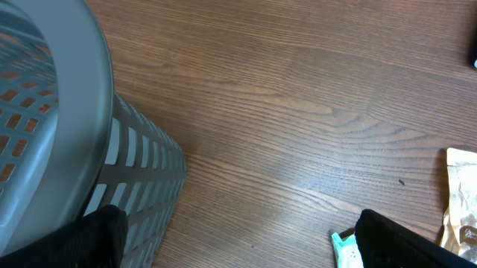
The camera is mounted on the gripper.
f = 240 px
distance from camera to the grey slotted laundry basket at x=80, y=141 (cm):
8.3
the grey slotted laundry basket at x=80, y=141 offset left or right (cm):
left by 5.4
